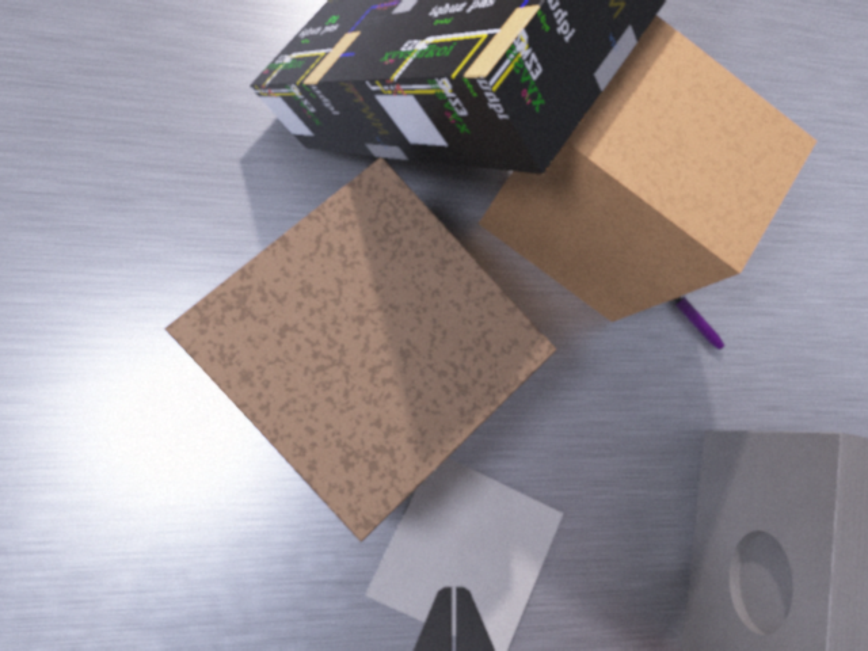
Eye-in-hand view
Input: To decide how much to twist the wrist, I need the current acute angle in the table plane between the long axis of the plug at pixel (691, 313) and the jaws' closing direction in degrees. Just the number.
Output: 47
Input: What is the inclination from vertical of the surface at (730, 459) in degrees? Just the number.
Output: 0
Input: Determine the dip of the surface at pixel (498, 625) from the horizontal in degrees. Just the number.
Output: 0
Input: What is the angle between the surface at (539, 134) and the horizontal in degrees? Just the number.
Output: 40
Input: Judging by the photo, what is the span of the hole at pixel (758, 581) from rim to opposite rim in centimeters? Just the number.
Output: 5
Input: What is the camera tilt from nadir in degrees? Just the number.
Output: 12
